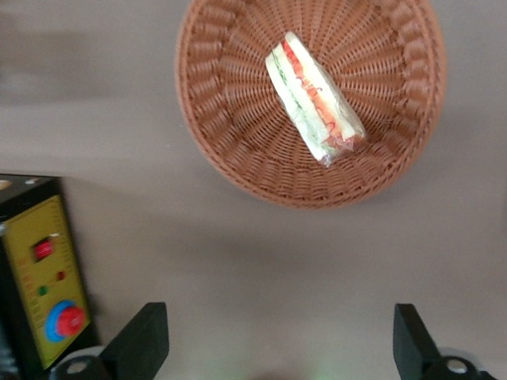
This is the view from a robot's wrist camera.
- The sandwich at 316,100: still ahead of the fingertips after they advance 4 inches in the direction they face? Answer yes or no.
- yes
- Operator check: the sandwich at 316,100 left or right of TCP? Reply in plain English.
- Measured against the claw, the sandwich at 316,100 lies right.
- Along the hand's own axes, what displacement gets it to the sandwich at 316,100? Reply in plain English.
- The gripper should go 0.7 inches to the right, 3.9 inches up and 9.3 inches forward.
